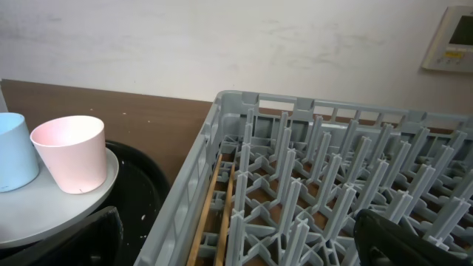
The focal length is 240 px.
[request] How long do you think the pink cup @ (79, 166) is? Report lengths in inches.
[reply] 3.9
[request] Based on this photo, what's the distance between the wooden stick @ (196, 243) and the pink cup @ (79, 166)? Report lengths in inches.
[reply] 6.7
